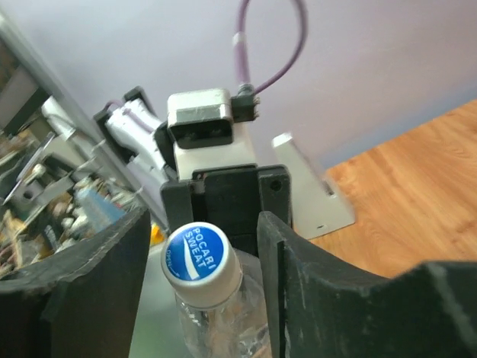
1. Please find the distance between the bottle at 213,273 and the gripper's fingertips. [millimetres]
The bottle at 213,273 is 32 mm away.
